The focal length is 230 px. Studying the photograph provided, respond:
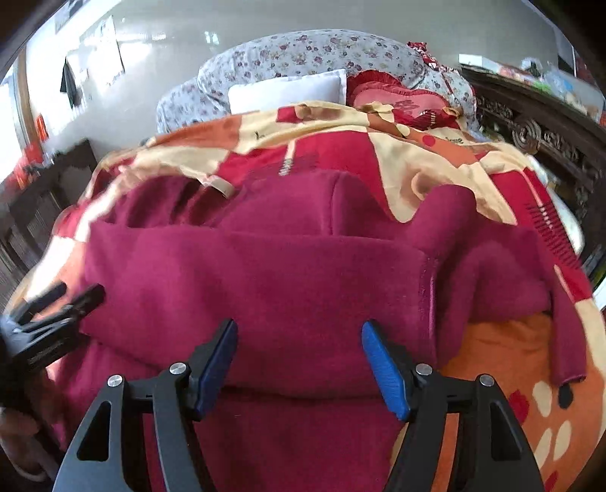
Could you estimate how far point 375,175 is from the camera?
27.3 cm

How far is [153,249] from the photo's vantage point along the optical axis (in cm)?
17.5

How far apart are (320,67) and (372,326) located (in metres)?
0.859

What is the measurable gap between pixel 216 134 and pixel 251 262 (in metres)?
0.410

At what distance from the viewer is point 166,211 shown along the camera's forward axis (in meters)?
0.228

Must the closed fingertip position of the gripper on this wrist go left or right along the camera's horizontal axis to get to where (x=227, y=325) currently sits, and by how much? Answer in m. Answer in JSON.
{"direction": "left", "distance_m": 0.034}

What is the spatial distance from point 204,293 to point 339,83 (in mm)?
761

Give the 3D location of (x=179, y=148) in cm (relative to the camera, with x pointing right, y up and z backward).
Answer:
(-24.1, 23.0, -38.7)

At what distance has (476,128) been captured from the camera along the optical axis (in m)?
0.625

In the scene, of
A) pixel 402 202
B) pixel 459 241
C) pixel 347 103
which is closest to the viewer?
pixel 459 241

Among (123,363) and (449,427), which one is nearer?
(449,427)

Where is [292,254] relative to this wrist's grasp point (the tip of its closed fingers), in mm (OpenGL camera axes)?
(-5, 40, -8)

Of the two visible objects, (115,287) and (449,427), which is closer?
(449,427)

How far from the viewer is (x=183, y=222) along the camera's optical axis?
0.202m

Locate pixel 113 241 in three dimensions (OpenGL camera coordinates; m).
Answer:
(-0.210, 0.023, -0.203)

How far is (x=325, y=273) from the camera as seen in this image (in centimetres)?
12.7

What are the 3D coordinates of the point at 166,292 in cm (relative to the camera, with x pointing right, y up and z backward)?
(-9.5, -2.2, -14.8)

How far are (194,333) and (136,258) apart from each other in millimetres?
108

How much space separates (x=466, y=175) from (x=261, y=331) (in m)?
0.385

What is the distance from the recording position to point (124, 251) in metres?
0.190

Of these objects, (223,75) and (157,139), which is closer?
(157,139)

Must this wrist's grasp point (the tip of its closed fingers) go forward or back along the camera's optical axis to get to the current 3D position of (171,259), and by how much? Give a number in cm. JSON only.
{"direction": "forward", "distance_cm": 3.2}

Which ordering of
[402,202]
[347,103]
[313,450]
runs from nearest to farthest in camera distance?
1. [313,450]
2. [402,202]
3. [347,103]

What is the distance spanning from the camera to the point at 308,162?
288 millimetres

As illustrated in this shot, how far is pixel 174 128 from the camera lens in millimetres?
734

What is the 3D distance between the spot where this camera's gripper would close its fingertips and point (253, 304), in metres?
0.029

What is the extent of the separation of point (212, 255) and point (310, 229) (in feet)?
0.230
